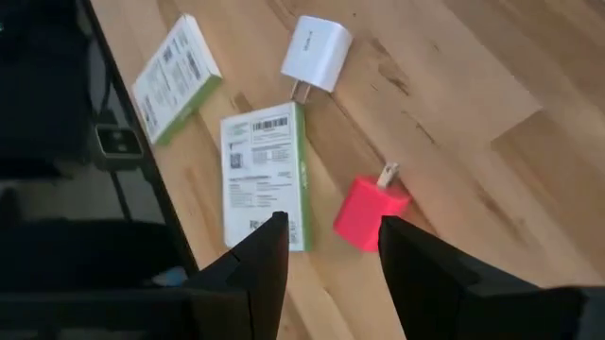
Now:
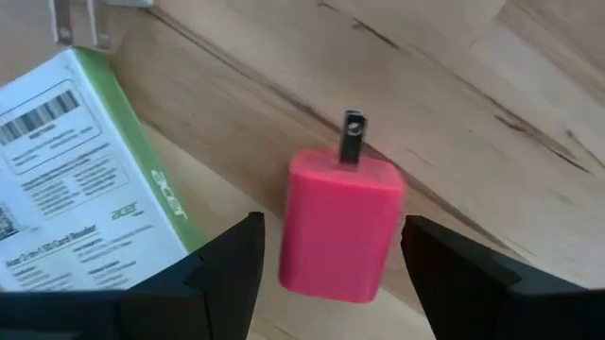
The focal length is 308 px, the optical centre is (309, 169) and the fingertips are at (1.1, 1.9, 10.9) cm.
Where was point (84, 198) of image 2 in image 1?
[271, 162]
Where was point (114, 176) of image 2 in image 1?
[287, 157]
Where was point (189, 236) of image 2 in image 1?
[303, 197]
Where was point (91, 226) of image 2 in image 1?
[268, 175]
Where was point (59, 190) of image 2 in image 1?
[263, 155]
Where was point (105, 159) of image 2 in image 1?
[286, 148]
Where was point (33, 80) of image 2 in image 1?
[276, 110]
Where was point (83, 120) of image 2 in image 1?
[285, 130]
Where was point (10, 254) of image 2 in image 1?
[233, 176]
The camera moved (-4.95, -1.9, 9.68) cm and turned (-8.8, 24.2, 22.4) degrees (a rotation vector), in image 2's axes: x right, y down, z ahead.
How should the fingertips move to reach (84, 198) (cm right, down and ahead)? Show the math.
In image 1: (271, 162)
Lens distortion: small
With the camera's turn undone = (271, 162) rotated by (8.8, -24.2, -22.4) degrees = (114, 156)
Disparity in y = 156 - 198 = -42 px
Pixels from centre = 156 - 169 = -13 px
Depth = (focal length × move down - pixels from centre × move ahead) / disparity = (308 × (-1.9) - (-13) × 9.68) / (-42) = (-585.2 - (-125.84)) / (-42) = -459.36 / (-42) = 10.9 cm
Right of the camera = (x - centre x) × depth / focal length = (84 - 309) × 10.9 / 308 = -8.0 cm
Down from the camera = (y - centre y) × depth / focal length = (198 - 169) × 10.9 / 308 = 1.0 cm
From the fingertips = (right, down, depth) - fingertips = (-8.0, 1.0, 10.9) - (1.1, 1.9, 10.9) = (-9.1, -0.9, 0.0) cm
Between the fingers? no
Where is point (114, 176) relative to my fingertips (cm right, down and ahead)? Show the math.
In image 1: (287, 157)
Lens distortion: small
With the camera's turn undone = (287, 157) rotated by (8.8, -24.2, -22.4) degrees = (131, 144)
Disparity in y = 144 - 176 = -32 px
Pixels from centre = 144 - 169 = -25 px
Depth = (focal length × move down - pixels from centre × move ahead) / disparity = (308 × (-1.9) - (-25) × 9.68) / (-32) = (-585.2 - (-242)) / (-32) = -343.2 / (-32) = 10.7 cm
Right of the camera = (x - centre x) × depth / focal length = (114 - 309) × 10.7 / 308 = -6.8 cm
Down from the camera = (y - centre y) × depth / focal length = (176 - 169) × 10.7 / 308 = 0.2 cm
From the fingertips = (right, down, depth) - fingertips = (-6.8, 0.2, 10.7) - (1.1, 1.9, 10.9) = (-7.9, -1.7, -0.2) cm
Between the fingers? no
